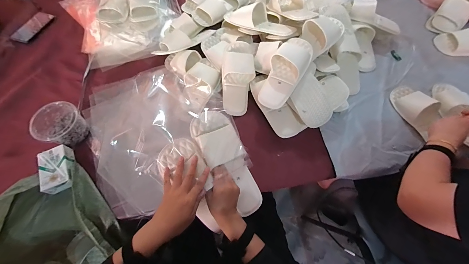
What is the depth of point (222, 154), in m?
0.47
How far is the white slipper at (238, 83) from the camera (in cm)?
66.1
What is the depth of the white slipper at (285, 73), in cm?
59.9
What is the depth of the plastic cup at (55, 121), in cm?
57.1
